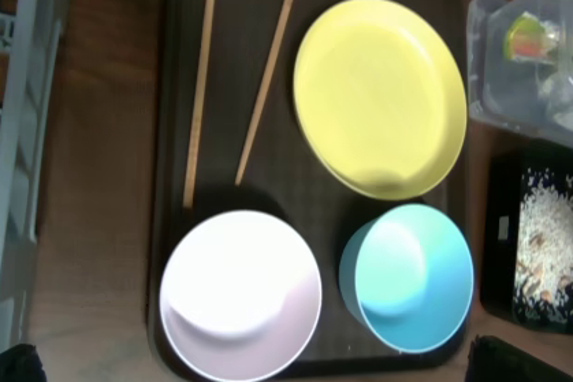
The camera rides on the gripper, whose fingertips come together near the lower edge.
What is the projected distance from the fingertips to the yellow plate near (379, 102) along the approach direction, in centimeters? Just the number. 34.7
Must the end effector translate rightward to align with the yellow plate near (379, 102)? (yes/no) Yes.
